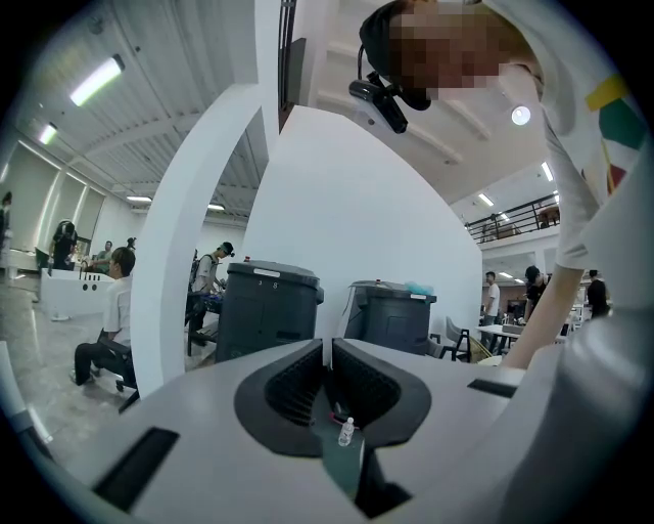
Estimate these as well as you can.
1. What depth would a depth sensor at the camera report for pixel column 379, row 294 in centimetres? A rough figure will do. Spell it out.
ninety-seven centimetres
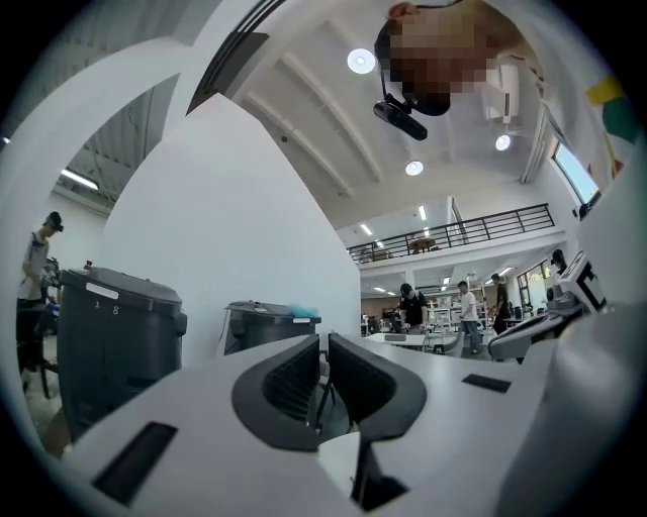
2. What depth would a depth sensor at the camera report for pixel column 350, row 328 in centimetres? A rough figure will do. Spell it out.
two hundred ninety-two centimetres
